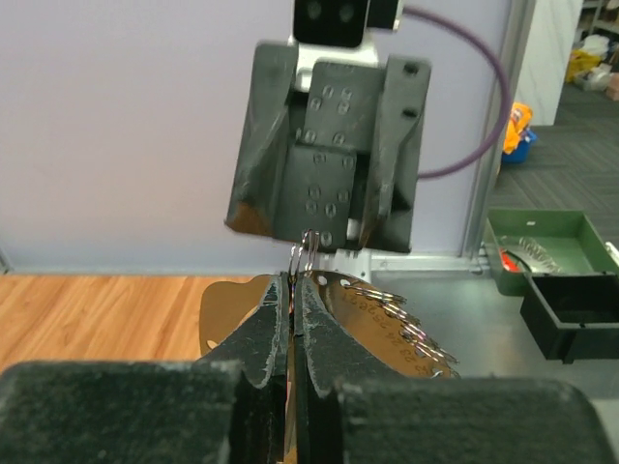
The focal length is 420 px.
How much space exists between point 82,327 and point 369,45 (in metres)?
0.699

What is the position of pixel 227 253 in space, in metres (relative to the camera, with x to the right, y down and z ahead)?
(-0.173, 0.046, 0.878)

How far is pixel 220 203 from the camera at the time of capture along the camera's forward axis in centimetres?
81.4

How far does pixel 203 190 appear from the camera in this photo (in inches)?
31.47

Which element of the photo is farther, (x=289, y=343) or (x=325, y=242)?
(x=325, y=242)

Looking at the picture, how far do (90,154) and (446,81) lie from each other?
0.640 meters

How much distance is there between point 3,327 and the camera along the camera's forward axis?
71.9 cm

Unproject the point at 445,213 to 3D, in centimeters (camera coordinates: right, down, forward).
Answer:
(25.8, -3.6, 80.6)

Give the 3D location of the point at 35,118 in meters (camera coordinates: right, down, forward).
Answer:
(-0.492, -0.204, 0.729)

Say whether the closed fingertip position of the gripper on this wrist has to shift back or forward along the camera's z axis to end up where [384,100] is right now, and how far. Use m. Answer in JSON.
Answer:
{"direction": "forward", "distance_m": 0.051}

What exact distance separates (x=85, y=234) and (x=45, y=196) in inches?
4.15

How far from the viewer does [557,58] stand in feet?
11.288

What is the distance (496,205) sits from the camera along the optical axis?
259.8 cm

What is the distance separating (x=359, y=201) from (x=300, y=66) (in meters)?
0.082

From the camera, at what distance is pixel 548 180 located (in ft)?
9.318

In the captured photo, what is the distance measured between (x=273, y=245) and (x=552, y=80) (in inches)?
142.89

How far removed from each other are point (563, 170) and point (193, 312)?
300.4 centimetres

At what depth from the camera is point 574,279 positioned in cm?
67.2

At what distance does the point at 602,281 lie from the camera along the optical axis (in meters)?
0.672

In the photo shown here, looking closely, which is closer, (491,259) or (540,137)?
(491,259)

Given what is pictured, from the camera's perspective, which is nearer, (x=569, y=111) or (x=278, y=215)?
(x=278, y=215)

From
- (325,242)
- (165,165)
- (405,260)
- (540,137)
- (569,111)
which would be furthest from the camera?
(569,111)

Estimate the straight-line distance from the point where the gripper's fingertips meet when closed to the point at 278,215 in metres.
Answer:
0.067

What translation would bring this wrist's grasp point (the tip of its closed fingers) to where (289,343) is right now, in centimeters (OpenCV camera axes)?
(0.2, 0.5, -5.9)

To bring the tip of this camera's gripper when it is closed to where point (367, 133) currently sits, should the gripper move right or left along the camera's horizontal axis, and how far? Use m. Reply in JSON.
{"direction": "right", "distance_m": 0.036}

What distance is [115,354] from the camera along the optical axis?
0.664 m

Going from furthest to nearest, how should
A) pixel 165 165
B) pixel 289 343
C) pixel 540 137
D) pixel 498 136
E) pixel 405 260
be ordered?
1. pixel 540 137
2. pixel 405 260
3. pixel 165 165
4. pixel 498 136
5. pixel 289 343
